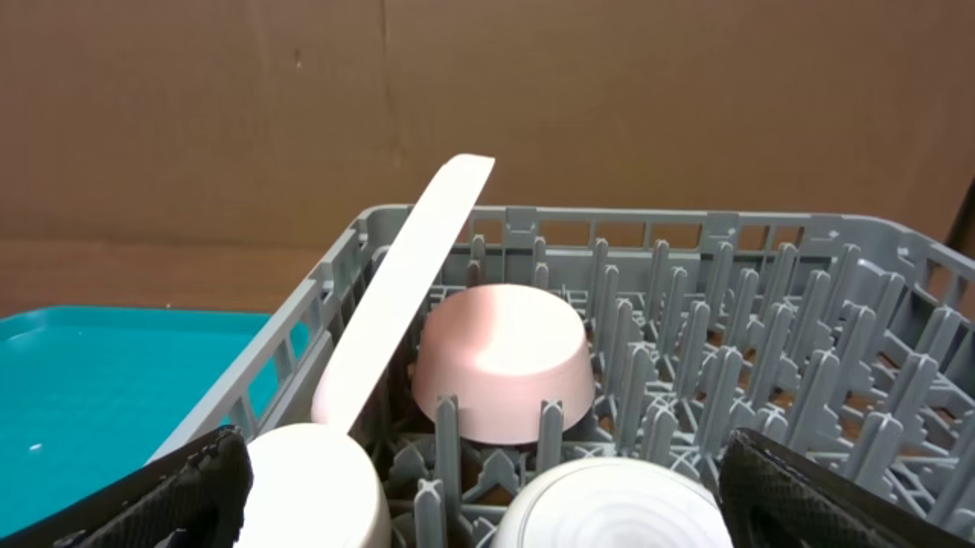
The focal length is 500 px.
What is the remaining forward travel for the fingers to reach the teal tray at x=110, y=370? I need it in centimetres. 26.2 centimetres
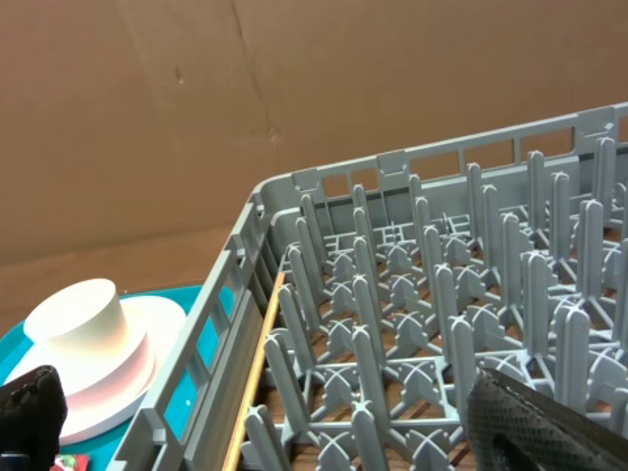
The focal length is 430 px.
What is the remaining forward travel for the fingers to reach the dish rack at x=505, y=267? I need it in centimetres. 21.1 centimetres
